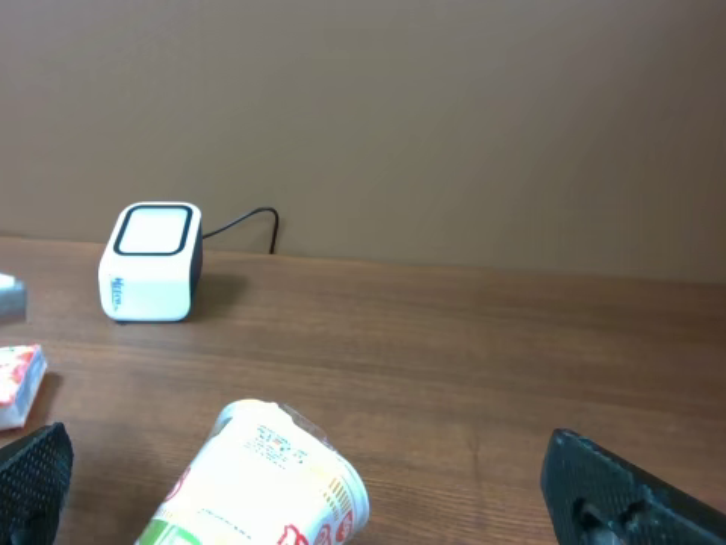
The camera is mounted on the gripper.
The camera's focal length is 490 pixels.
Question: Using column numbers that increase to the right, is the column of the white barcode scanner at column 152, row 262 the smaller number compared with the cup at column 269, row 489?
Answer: yes

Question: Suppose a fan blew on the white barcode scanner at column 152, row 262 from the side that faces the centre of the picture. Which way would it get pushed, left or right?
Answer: left

